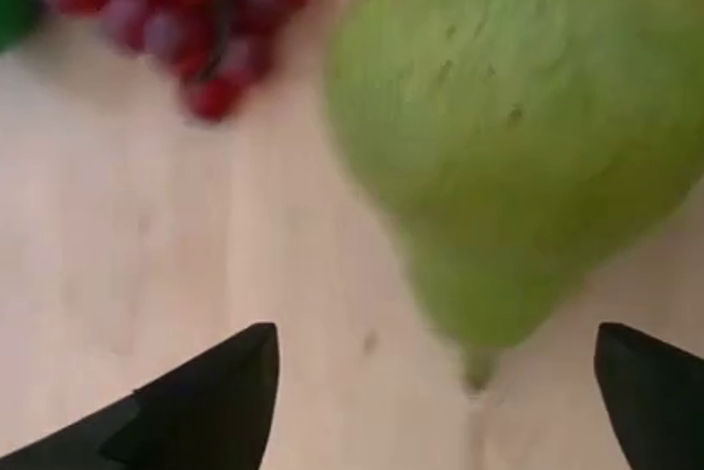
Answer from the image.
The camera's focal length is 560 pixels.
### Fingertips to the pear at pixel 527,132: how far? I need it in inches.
1.8

